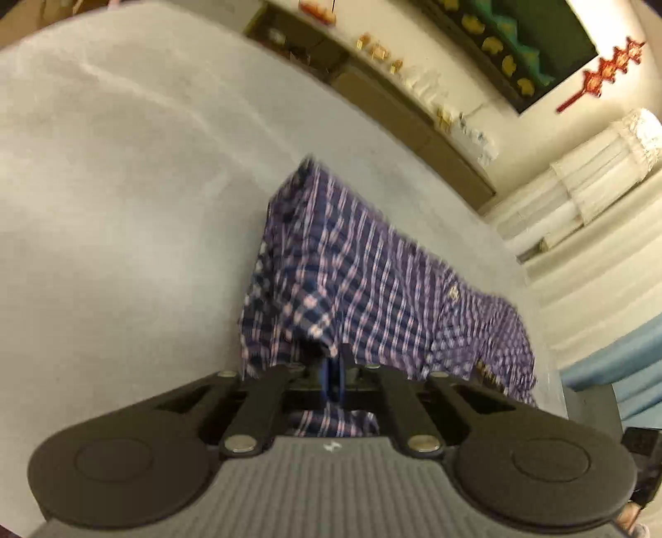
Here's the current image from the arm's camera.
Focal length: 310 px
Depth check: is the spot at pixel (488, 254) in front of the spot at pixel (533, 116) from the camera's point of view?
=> yep
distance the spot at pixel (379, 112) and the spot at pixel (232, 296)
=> 55.0 inches
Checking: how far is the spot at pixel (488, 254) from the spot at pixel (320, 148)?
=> 15.3 inches
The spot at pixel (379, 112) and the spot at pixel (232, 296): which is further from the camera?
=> the spot at pixel (379, 112)
